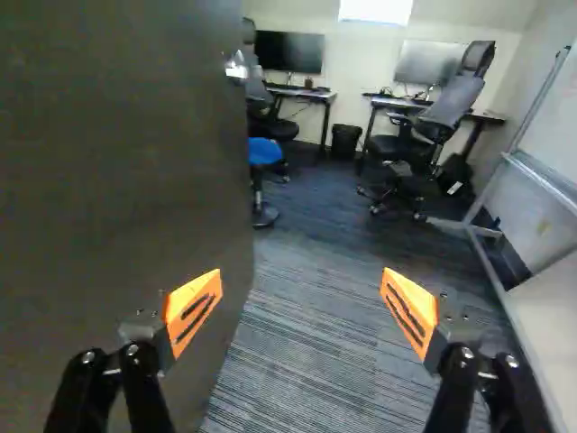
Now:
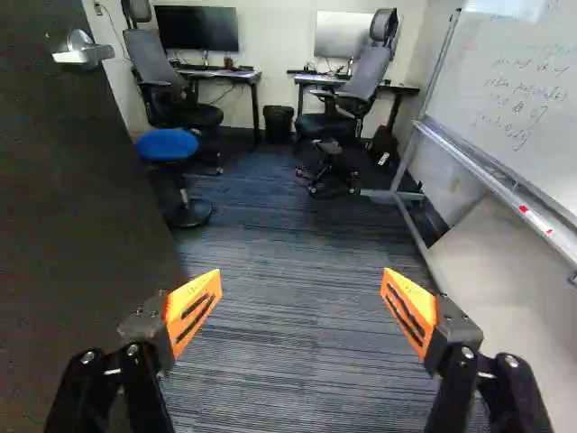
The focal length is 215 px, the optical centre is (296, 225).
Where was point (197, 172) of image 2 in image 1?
[268, 178]
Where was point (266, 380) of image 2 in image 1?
[325, 389]
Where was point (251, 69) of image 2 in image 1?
[328, 90]
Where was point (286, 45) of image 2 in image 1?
[366, 70]
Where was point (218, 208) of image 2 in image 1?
[284, 214]
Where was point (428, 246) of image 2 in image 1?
[506, 290]
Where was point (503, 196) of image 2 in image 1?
out of view
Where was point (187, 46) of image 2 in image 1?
[275, 67]
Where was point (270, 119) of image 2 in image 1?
[337, 137]
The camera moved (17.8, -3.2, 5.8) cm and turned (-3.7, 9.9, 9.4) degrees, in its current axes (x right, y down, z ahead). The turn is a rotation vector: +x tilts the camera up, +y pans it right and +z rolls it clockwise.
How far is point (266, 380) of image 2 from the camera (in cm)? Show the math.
In image 1: (325, 389)
Lens distortion: small
Without the rotation = (325, 389) rotated by (3.7, -9.9, -9.4) degrees = (311, 362)
Shift in x = 311 − 266 = 45 px
Pixels from centre = 311 − 296 = 15 px
Depth = (focal length × move right − pixels from centre × move ahead) / shift = (215 × 17.8 − 15 × 5.8) / 45 = (3827 − 87) / 45 = 3740 / 45 = 83.1 cm
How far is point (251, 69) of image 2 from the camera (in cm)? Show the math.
In image 1: (328, 90)
Lens distortion: small
Without the rotation = (328, 90) rotated by (3.7, -9.9, -9.4) degrees = (267, 70)
Shift in x = 267 − 251 = 16 px
Pixels from centre = 267 − 296 = -29 px
Depth = (focal length × move right − pixels from centre × move ahead) / shift = (215 × 17.8 − (-29) × 5.8) / 16 = (3827 − (-168.2)) / 16 = 3995.2 / 16 = 249.7 cm
